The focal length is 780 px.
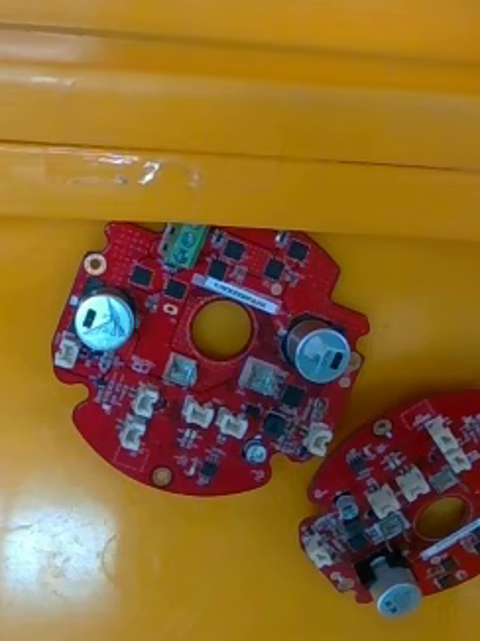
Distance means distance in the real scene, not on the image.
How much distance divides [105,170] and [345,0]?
0.094m

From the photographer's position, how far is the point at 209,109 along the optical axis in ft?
0.512

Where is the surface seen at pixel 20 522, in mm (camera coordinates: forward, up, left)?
(256, -68, 74)

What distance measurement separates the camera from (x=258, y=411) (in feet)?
0.782

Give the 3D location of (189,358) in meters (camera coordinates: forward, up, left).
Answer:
(0.232, -0.012, 0.015)

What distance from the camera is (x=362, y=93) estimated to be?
0.158m

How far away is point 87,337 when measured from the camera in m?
0.217

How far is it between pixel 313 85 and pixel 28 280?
11.0 centimetres

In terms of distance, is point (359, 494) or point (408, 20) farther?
point (359, 494)

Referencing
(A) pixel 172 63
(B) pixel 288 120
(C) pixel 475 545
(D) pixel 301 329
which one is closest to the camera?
(B) pixel 288 120

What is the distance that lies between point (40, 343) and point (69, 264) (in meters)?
0.027

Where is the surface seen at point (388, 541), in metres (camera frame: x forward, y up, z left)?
(0.266, -0.077, -0.051)

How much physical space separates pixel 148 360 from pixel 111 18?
3.75 inches

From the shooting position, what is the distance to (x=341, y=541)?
0.260 m

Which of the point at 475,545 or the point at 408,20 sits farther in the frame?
the point at 475,545

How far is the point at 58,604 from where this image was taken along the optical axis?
0.270 m

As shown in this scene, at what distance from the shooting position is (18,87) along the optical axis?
150 mm

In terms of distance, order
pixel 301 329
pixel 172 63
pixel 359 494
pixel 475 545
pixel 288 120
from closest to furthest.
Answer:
pixel 288 120
pixel 172 63
pixel 301 329
pixel 359 494
pixel 475 545

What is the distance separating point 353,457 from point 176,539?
6.9 cm

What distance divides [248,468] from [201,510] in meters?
0.030

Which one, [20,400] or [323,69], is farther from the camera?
[20,400]

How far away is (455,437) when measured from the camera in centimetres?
24.7

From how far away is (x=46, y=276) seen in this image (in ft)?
0.744
